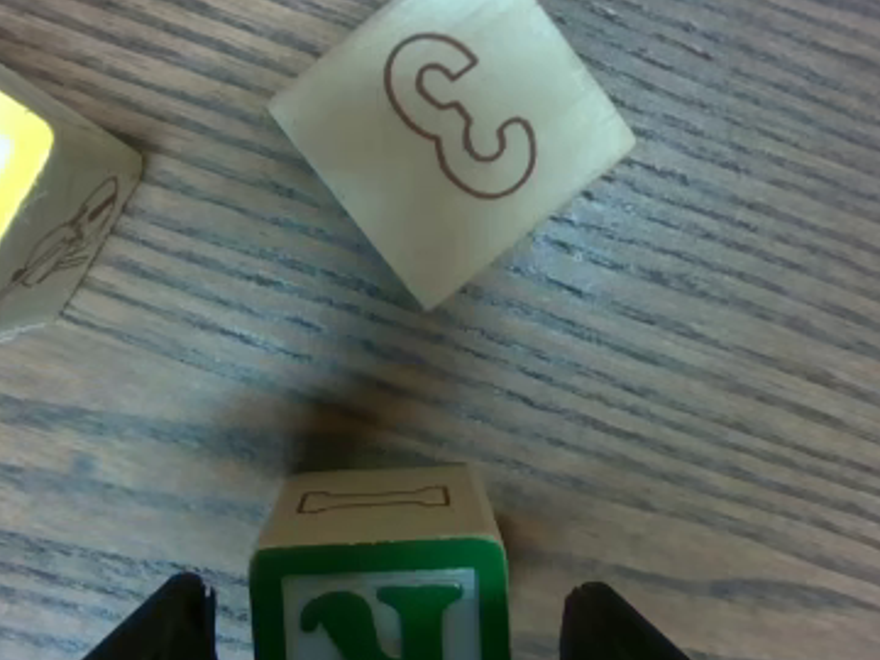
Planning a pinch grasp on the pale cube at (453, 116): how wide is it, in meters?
The pale cube at (453, 116): about 0.030 m.
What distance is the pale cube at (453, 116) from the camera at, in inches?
Roughly 3.4 in.
